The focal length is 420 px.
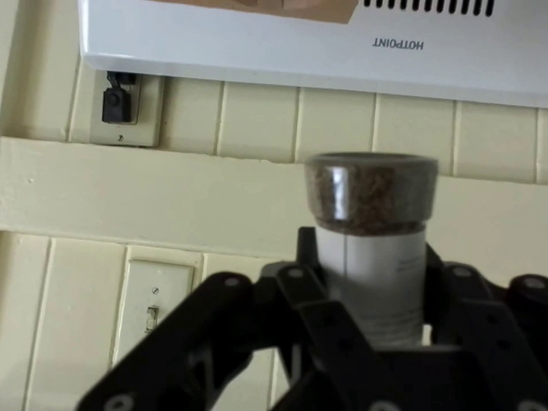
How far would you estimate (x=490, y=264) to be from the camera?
405 mm

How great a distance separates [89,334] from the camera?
0.435m

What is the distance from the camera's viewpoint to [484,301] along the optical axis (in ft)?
0.345

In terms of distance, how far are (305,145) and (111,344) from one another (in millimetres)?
287

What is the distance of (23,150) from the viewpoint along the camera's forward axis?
1.474ft

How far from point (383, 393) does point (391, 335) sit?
63 millimetres

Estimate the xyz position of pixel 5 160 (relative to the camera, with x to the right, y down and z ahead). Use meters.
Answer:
(-0.285, -0.048, 0.449)

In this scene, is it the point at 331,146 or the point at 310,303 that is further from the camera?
the point at 331,146

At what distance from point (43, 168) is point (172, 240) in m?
0.160

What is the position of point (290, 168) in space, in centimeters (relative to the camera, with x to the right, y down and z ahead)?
(1.7, -3.7, 42.5)

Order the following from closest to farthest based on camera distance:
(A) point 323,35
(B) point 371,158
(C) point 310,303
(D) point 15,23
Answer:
(C) point 310,303 < (B) point 371,158 < (A) point 323,35 < (D) point 15,23

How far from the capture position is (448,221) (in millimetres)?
412

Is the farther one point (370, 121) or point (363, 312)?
point (370, 121)

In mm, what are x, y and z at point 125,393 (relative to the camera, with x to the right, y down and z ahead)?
(-28, 36, 81)

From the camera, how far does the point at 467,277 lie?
123 mm

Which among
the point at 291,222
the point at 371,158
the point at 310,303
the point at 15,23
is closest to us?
the point at 310,303

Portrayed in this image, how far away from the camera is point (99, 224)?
0.434m

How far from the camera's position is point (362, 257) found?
130mm

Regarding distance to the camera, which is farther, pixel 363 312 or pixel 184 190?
pixel 184 190

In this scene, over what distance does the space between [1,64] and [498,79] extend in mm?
508

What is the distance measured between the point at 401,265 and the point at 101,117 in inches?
15.43

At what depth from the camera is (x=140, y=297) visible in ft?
1.423

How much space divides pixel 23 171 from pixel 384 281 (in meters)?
0.440
